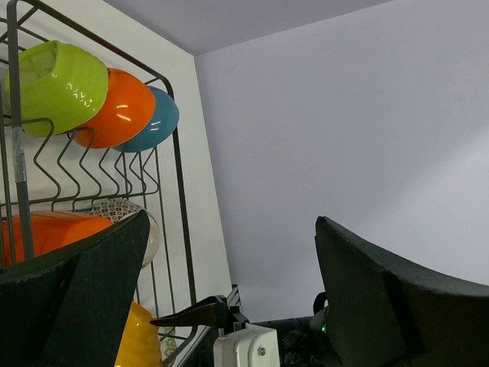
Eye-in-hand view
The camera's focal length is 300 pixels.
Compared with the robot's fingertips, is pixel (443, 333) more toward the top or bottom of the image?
bottom

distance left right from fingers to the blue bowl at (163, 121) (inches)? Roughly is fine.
4 in to the left

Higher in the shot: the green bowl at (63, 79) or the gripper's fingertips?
the green bowl at (63, 79)

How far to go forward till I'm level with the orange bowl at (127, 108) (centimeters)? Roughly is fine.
21 cm

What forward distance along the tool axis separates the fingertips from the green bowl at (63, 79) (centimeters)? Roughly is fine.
18 cm

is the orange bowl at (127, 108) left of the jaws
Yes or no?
yes

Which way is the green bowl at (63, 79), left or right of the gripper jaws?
left

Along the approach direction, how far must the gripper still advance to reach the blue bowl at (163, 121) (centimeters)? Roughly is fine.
25 cm

